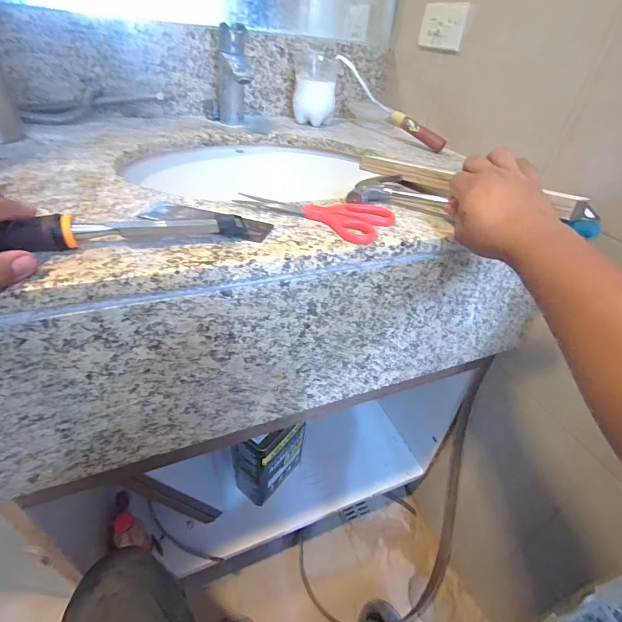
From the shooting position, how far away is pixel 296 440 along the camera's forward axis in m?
0.84

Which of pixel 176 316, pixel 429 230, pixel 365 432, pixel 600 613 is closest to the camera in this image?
pixel 176 316

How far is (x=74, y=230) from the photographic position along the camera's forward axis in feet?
0.97

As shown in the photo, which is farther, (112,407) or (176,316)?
(112,407)

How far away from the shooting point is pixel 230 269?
1.039 feet

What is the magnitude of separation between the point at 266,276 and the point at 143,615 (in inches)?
17.23

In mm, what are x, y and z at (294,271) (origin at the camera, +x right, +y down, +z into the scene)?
(-16, -38, 346)

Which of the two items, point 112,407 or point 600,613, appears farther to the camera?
point 600,613

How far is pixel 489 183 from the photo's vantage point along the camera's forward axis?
0.34 metres

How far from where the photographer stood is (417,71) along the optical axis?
78.3 cm

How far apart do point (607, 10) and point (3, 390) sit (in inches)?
31.13

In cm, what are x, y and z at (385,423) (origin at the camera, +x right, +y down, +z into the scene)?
(21.7, 32.9, 105.1)

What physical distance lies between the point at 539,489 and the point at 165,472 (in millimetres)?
760

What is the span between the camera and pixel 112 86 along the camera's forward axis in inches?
25.73

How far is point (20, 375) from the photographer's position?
0.993 feet

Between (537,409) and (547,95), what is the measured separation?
50.8cm

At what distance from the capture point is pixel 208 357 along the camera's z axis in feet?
1.22

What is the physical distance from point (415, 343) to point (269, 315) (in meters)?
0.24

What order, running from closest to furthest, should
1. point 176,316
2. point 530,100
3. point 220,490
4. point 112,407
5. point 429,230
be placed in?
point 176,316, point 112,407, point 429,230, point 530,100, point 220,490

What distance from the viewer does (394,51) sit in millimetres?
807

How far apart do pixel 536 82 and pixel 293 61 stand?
0.47m

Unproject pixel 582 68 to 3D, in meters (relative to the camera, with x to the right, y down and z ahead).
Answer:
(0.377, -0.336, 0.487)

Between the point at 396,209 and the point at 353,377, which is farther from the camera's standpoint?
the point at 353,377
